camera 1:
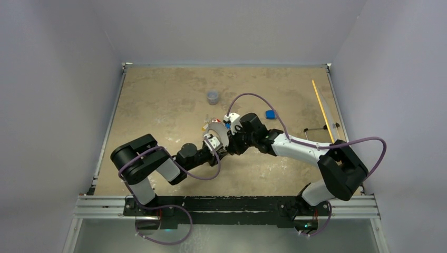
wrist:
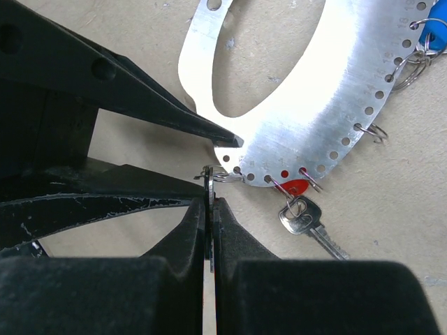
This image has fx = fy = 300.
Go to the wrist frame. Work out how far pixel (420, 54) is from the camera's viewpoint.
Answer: 16.5 cm
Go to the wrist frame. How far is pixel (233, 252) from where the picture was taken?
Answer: 8.1 cm
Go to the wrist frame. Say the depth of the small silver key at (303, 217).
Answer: 19.3 cm
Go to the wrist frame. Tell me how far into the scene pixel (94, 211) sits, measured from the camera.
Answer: 12.6 cm
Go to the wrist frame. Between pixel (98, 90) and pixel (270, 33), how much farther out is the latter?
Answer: 7.8 cm
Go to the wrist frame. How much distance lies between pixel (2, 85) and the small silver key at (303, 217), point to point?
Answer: 16.7 cm
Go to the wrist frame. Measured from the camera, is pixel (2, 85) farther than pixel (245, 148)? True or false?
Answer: False
